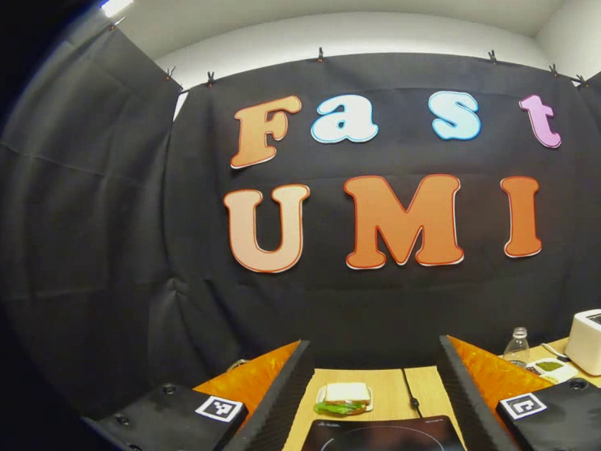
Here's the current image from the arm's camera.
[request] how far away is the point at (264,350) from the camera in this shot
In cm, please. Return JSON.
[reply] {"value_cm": 84}
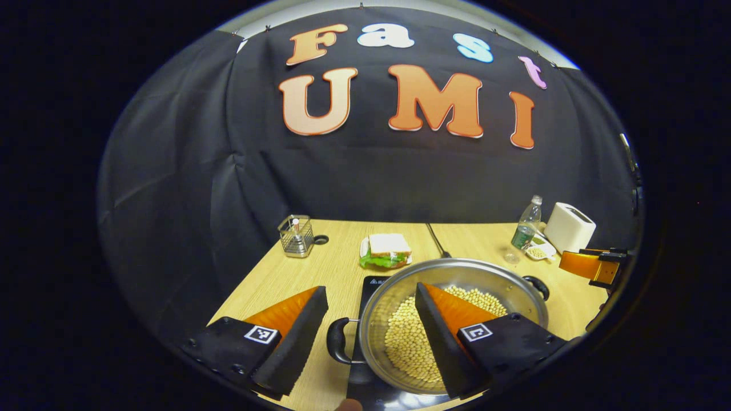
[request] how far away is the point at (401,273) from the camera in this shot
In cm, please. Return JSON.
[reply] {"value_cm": 24}
